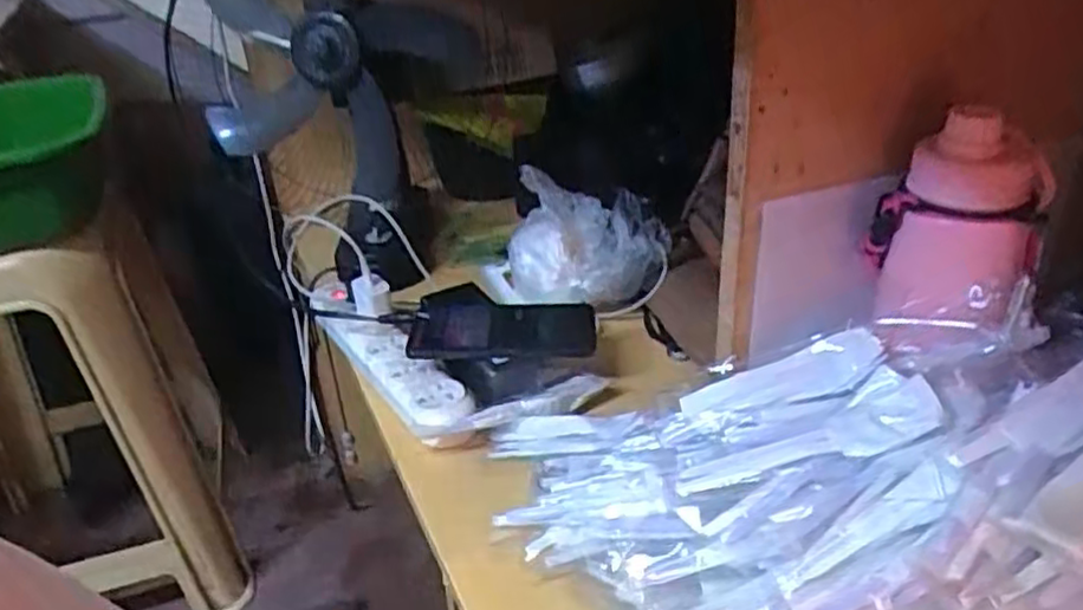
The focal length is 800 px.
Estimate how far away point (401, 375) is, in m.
0.723
